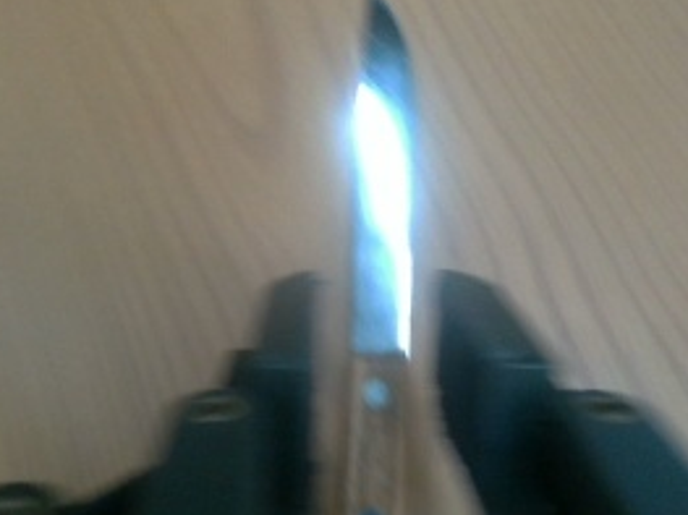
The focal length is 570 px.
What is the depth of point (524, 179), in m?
0.15
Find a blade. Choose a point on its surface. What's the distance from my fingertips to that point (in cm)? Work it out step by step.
Where the fingertips would meet: at (371, 320), depth: about 11.2 cm
Blade: at (378, 116), depth: about 15.7 cm
Ahead = object depth - fingertip depth = 15.7 - 11.2 = 4.5 cm
Right of the fingertips: about 0.6 cm
Down from the fingertips: about -5.4 cm
Straight-line distance = sqrt(ahead^2 + right^2 + down^2) = sqrt(4.5^2 + 0.6^2 + (-5.4)^2) = 7.1 cm
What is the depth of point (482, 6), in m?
0.16
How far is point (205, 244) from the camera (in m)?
0.15
